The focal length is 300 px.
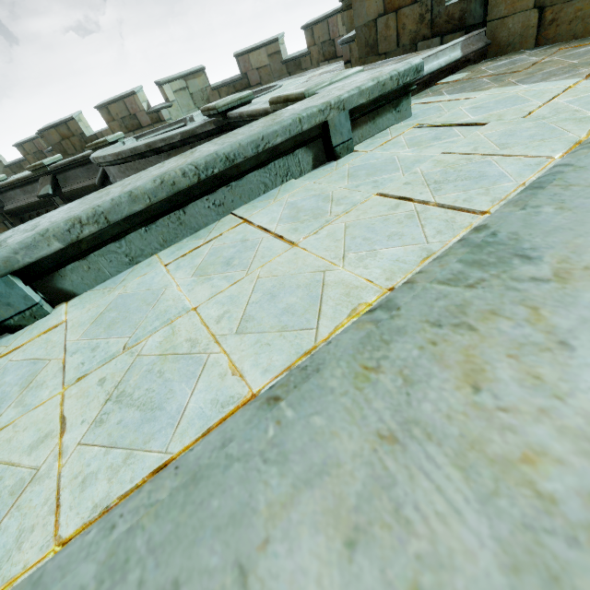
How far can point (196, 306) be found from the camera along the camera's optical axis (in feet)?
6.19

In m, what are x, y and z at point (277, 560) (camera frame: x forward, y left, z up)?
(0.34, 0.02, -0.30)

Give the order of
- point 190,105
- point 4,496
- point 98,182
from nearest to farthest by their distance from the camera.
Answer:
1. point 4,496
2. point 98,182
3. point 190,105

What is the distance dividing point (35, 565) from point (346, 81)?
488cm

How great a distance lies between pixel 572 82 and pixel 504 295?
4.09m

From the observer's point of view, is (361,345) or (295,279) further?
(295,279)

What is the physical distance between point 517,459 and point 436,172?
2.44 metres

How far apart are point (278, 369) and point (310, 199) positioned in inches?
70.8

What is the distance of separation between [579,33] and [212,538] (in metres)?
7.08

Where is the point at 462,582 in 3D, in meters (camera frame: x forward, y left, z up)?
(0.28, -0.16, -0.28)

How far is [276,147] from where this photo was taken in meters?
2.93

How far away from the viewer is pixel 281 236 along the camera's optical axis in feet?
7.43

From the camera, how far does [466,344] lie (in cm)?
47

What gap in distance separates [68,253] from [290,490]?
2.74 meters

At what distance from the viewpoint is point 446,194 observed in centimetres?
202

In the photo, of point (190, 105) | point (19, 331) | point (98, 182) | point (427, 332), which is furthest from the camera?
point (190, 105)

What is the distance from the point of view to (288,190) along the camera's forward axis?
2996 millimetres

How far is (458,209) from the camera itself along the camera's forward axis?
6.08ft

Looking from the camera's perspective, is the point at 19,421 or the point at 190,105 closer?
the point at 19,421

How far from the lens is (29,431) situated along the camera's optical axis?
1464 millimetres

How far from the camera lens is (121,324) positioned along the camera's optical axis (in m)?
1.95

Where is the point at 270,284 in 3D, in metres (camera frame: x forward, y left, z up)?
(1.84, 0.15, 0.07)

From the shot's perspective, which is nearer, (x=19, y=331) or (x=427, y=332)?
(x=427, y=332)
